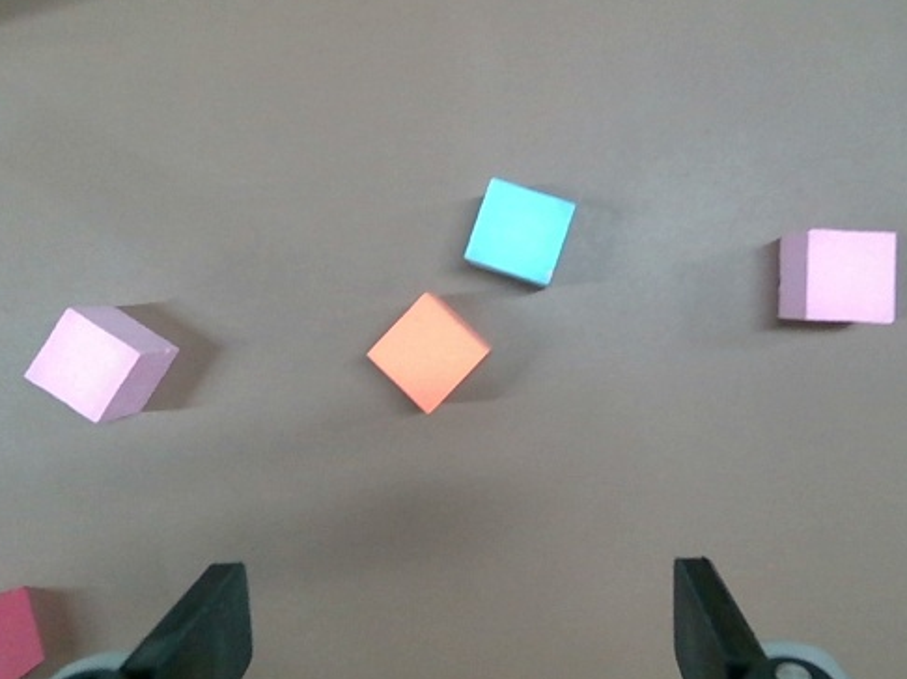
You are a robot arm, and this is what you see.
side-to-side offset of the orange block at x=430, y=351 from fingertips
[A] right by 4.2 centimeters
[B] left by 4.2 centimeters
[B] left by 4.2 centimeters
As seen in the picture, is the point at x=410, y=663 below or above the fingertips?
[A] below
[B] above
[A] below
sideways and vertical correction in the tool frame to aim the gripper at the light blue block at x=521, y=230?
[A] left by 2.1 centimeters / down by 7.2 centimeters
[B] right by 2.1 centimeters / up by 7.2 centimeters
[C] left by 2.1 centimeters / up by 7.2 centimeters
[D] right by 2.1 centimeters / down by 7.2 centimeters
[B] right by 2.1 centimeters / up by 7.2 centimeters
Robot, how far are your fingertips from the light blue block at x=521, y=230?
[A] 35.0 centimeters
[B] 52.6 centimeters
[A] 35.0 centimeters
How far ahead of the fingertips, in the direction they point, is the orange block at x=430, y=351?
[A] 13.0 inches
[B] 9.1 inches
[A] 13.0 inches
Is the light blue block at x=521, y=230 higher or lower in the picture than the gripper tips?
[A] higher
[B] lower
[A] higher
